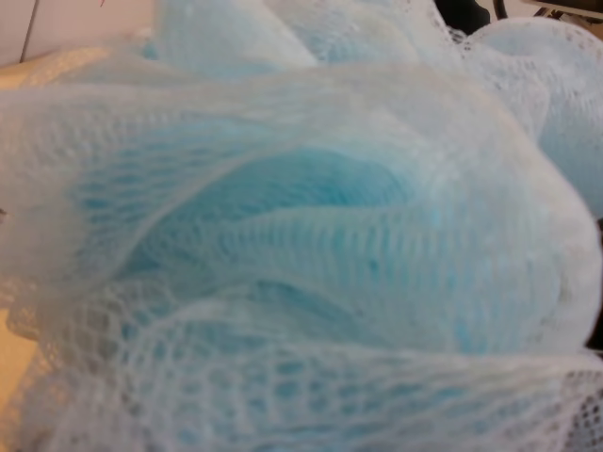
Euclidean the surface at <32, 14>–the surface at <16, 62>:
2 inches
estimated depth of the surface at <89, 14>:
23 inches
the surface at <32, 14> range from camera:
22 inches
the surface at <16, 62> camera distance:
23 inches
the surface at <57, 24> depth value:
23 inches
